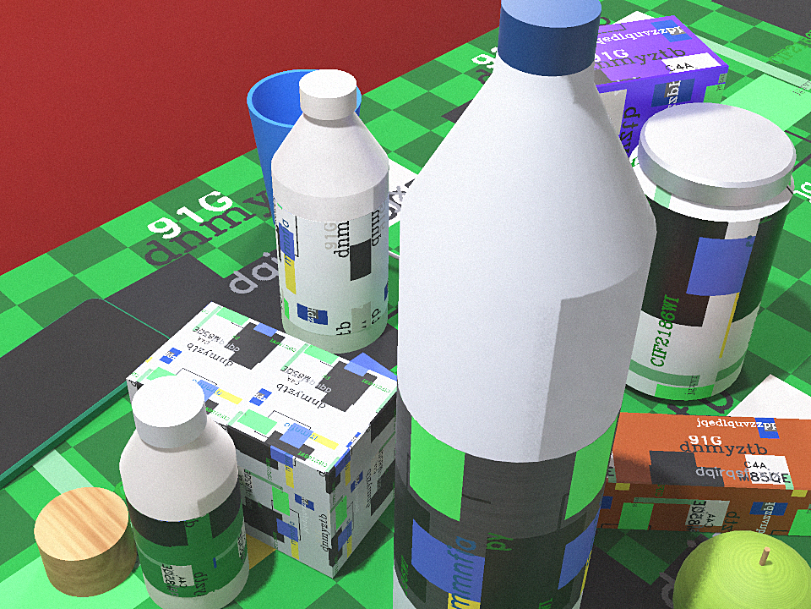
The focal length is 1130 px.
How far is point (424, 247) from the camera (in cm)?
37.0
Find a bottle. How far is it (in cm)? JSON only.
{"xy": [332, 220], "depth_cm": 60.8}
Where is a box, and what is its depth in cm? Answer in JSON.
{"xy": [291, 430], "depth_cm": 52.0}
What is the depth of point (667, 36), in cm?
62.8
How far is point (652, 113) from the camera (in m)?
0.610
